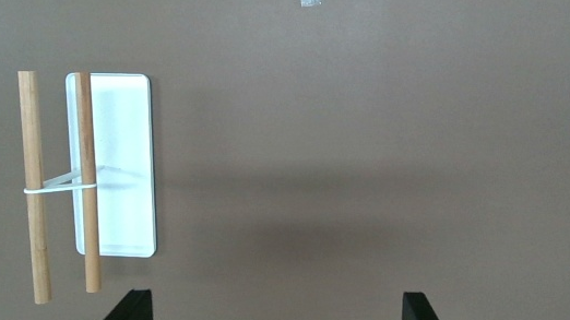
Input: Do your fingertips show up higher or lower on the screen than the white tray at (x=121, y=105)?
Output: The fingertips are lower in the photo.
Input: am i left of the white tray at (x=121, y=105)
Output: no
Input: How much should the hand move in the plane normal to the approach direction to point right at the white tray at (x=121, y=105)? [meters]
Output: It's 0.225 m to the left and 0.073 m up.
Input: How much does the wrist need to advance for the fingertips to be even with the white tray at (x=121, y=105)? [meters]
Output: Estimated 0.380 m.
